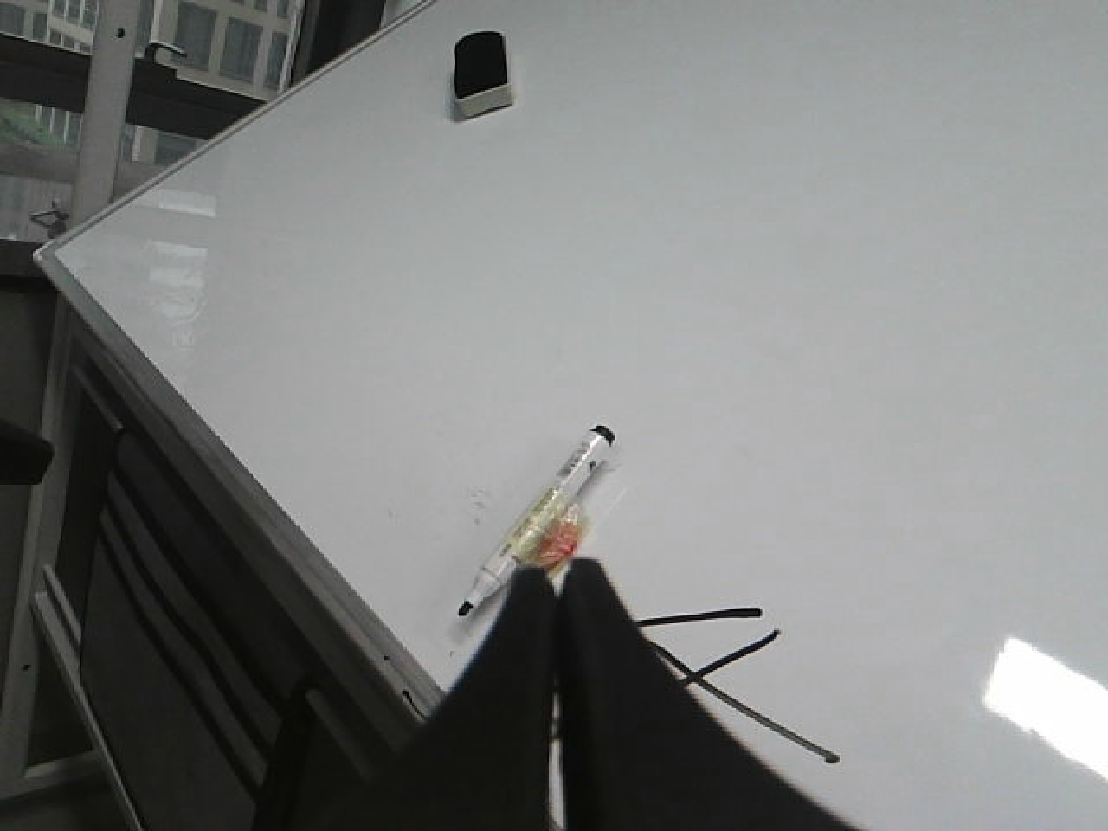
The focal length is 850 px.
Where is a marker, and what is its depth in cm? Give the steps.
Pixel: (516, 553)
Endpoints: (472, 610), (609, 429)
Span in the image = sqrt((609 - 472)**2 + (610 - 429)**2) = 227 px
Real span ~ 12.4 cm
Distance from the camera = focal length * real span / span in the image = 850 * 12.4 / 227 = 46.4 cm
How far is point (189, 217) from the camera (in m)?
0.840
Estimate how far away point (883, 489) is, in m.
0.431
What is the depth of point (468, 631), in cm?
44.5
